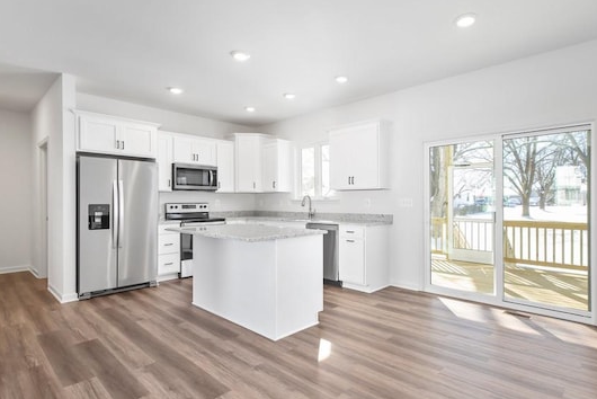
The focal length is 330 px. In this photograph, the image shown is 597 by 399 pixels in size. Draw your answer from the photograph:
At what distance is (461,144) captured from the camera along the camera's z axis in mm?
4041

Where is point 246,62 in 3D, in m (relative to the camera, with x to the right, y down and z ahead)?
(-0.56, -1.49, 3.71)

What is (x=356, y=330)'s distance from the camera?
10.1 ft

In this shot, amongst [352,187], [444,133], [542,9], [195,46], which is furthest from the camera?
[352,187]

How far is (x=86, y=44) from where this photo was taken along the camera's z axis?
336 cm

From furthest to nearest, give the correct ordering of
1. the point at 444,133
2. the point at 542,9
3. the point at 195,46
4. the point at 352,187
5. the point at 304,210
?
the point at 304,210 > the point at 352,187 > the point at 444,133 > the point at 195,46 > the point at 542,9

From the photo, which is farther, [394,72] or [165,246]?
[165,246]

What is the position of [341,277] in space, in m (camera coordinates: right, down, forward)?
(0.62, 1.09, 4.62)

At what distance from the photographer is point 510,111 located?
354 cm

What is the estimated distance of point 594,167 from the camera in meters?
3.02

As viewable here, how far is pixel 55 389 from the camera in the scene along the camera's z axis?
2.27 metres

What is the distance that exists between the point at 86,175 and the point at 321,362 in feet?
11.9

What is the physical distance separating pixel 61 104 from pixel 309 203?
367 centimetres

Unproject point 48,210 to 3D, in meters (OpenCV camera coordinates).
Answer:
(-3.40, 0.15, 4.86)

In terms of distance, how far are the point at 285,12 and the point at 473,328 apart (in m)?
3.25

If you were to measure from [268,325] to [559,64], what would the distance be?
380cm

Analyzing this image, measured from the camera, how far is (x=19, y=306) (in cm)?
409

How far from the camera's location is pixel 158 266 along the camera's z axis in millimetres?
5072

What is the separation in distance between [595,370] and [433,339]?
1.11 m

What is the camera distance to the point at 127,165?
4.65 m

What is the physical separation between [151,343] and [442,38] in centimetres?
375

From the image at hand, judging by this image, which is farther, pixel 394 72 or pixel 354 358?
pixel 394 72

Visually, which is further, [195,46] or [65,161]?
[65,161]
